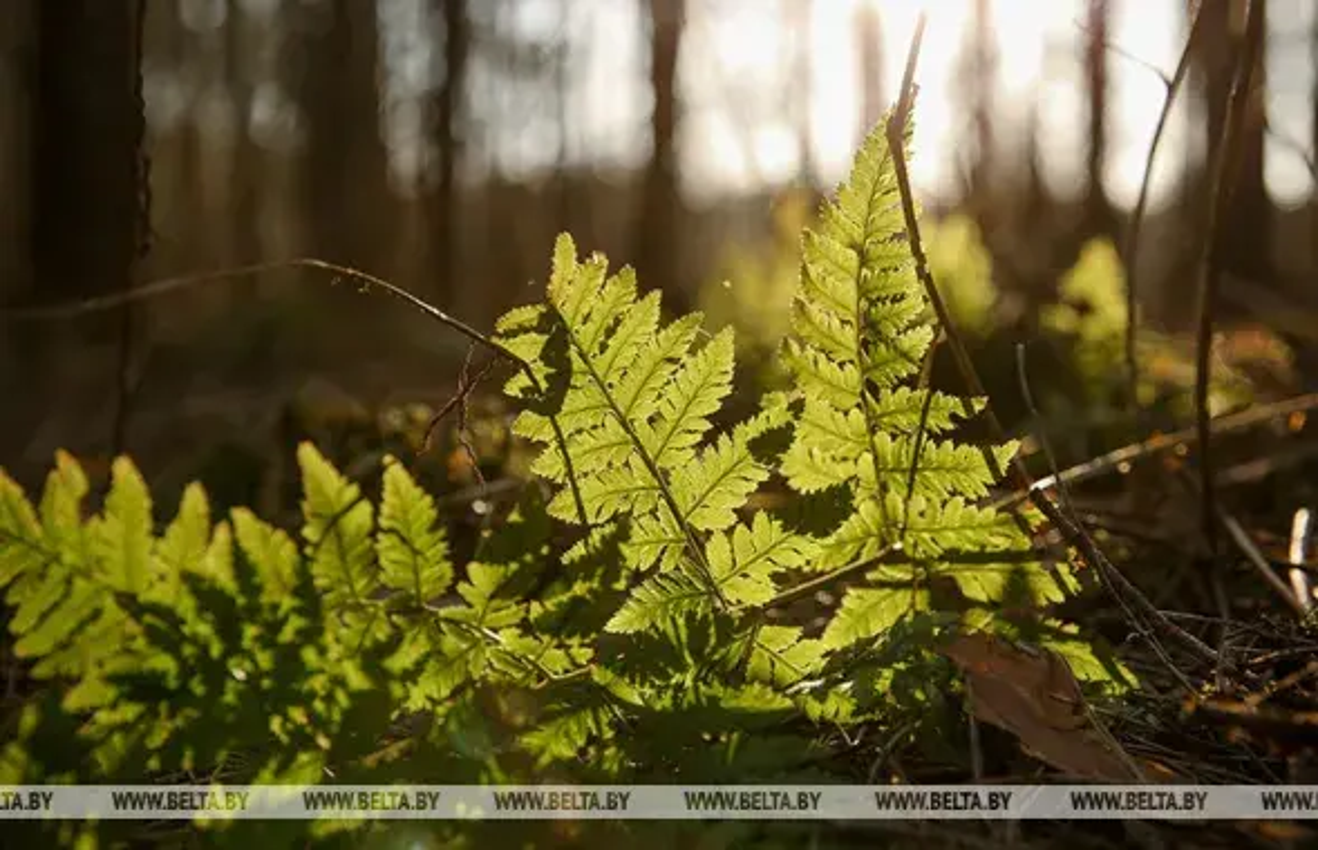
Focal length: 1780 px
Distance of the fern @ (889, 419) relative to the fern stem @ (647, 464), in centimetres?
Close to 11.2 cm.
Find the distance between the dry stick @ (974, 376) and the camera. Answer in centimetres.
Its depth is about 84.0 cm.
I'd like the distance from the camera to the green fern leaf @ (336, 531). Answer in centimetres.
71.7 cm, roughly.
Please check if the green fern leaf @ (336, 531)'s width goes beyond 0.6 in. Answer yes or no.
Yes.
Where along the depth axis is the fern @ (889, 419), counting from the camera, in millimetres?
The depth is 808 mm.
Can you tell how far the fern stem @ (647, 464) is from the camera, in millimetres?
815 mm, roughly.
